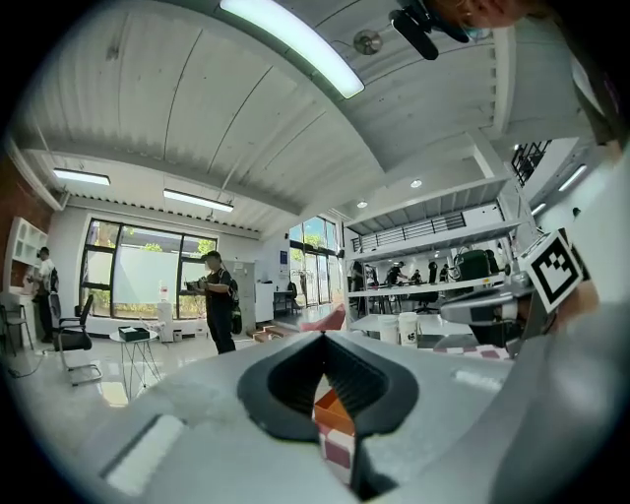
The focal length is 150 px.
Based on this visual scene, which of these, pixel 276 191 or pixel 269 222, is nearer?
pixel 276 191

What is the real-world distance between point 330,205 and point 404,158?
142.6 cm

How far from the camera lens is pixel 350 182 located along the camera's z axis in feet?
7.60

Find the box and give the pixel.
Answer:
[336,411]

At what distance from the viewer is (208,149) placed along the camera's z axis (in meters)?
1.36

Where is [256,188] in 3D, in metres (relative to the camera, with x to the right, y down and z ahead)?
(-1.100, -1.169, 2.306)

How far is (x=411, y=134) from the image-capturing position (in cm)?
137.6

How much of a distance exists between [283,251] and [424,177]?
6.50 metres

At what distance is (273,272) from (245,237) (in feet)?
4.41

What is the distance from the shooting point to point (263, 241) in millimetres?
4425

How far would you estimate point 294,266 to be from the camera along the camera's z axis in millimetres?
5357

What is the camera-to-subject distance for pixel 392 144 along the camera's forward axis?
1565 mm

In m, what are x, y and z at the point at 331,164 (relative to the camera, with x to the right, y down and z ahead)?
(0.154, -1.334, 1.958)

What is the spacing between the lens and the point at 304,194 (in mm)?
2638

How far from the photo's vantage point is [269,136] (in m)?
1.41

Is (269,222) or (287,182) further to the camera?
(269,222)

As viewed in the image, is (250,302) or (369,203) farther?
(369,203)

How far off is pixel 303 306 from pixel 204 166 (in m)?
4.93
